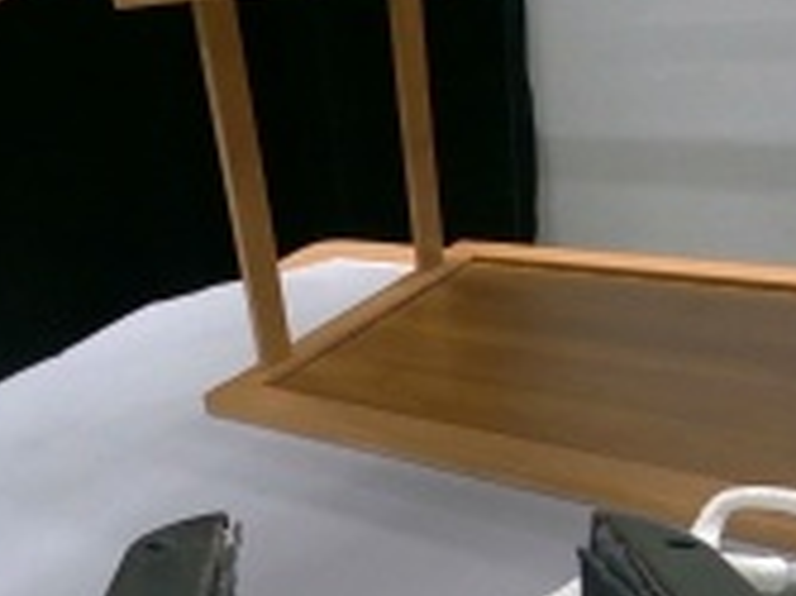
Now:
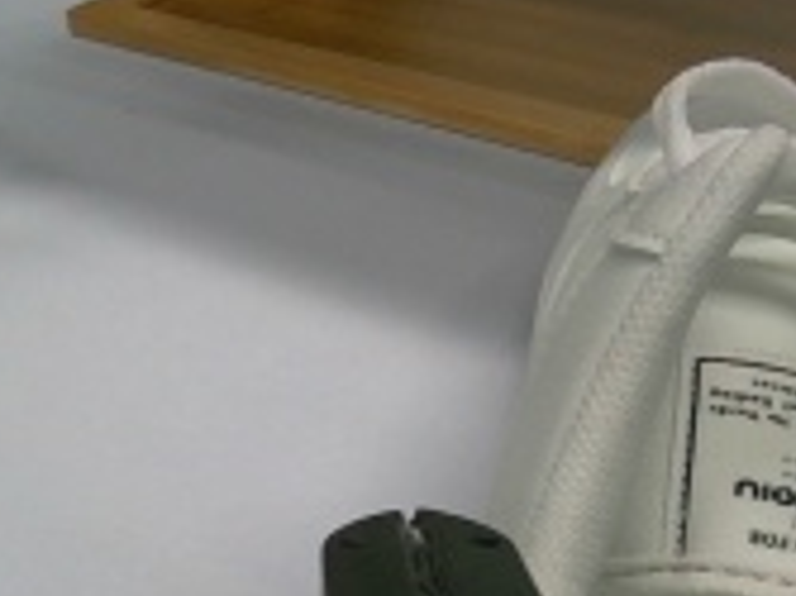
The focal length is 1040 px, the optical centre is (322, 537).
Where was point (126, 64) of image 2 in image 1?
[255, 441]
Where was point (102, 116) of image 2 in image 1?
[232, 498]
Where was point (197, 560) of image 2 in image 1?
out of view
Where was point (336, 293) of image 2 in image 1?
out of view
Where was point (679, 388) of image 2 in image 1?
out of view
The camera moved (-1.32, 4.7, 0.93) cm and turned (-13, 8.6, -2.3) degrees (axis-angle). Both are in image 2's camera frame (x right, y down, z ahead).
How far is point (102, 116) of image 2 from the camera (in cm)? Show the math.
Same point in image 1: (232, 498)
Lens distortion: small
Without the rotation = (232, 498) rotated by (13, -8.6, 2.3) degrees = (71, 244)
Shift in y = 244 − 116 = 128 px
Pixels from centre = 244 − 537 = -293 px
Depth = (focal length × move down − pixels from centre × move ahead) / shift = (1040 × 4.7 − (-293) × 0.93) / 128 = (4888 − (-272.49)) / 128 = 5160.49 / 128 = 40.3 cm
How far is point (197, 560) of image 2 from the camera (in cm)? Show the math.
Same point in image 1: out of view, so can't triangulate
Estimated depth ≈ 23.5 cm
